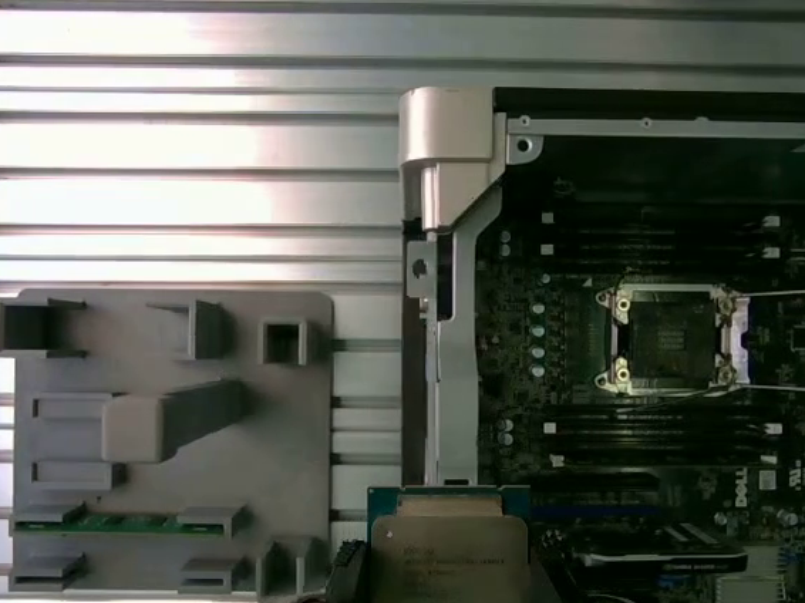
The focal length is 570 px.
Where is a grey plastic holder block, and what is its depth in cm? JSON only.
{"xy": [243, 484], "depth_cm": 38.8}
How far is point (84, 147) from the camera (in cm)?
39.3
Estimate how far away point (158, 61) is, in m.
0.393
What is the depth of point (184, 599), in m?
0.387
